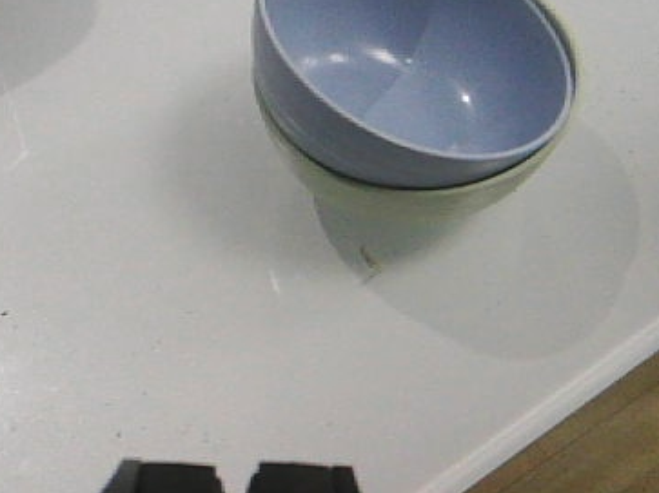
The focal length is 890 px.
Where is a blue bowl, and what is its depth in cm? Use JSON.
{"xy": [407, 66], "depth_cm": 41.2}
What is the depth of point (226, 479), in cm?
34.9
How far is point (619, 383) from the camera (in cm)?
37.1
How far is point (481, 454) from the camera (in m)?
0.349
